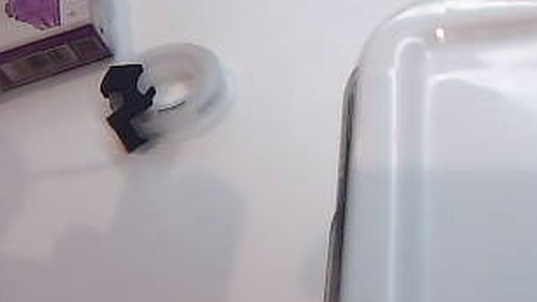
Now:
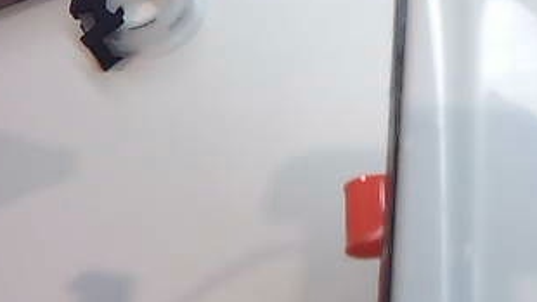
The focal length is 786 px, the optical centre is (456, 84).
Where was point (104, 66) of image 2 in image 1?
[129, 148]
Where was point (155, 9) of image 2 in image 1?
[185, 91]
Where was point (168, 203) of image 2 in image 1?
[180, 300]
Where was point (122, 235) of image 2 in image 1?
out of view
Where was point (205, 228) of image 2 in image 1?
out of view
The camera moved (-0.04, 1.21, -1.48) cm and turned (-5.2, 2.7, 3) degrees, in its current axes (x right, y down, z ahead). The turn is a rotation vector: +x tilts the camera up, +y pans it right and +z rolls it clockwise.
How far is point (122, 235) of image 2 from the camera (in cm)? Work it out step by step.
Match in image 1: out of view, so can't triangulate
Depth ≈ 30.9 cm
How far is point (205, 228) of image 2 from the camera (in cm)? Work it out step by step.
Match in image 1: out of view, so can't triangulate
Depth ≈ 30.6 cm
